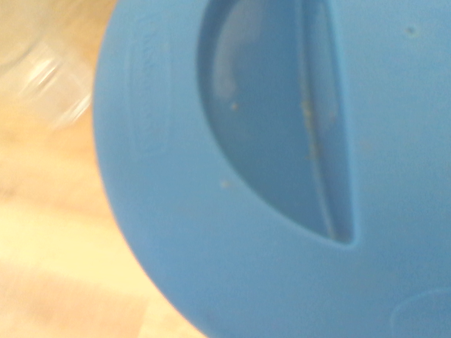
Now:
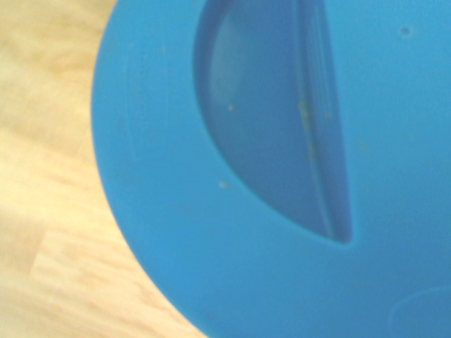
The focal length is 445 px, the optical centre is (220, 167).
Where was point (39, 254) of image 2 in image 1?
[143, 327]
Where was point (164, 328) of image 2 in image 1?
out of view
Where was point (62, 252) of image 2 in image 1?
[164, 323]
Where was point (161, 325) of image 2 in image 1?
out of view
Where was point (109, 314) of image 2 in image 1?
out of view
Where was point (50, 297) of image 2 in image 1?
out of view
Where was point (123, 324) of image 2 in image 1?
out of view
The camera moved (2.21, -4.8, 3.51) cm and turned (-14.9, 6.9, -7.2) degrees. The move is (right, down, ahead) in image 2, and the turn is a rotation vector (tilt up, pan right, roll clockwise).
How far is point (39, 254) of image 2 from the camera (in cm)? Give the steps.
Same point in image 1: (143, 327)
Lens distortion: small
Corrected for the turn = (143, 327) rotated by (14.9, -6.9, 7.2) degrees = (80, 194)
Disparity in y = 194 - 254 = -60 px
Pixels from centre = 194 - 167 = 27 px
Depth = (focal length * move down - pixels from centre * move ahead) / disparity = (445 * (-4.8) - 27 * 3.51) / (-60) = (-2136 - 94.77) / (-60) = -2230.77 / (-60) = 37.2 cm
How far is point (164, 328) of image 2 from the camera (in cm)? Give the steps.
Same point in image 1: out of view, so can't triangulate
Depth by eye ~ 38.5 cm
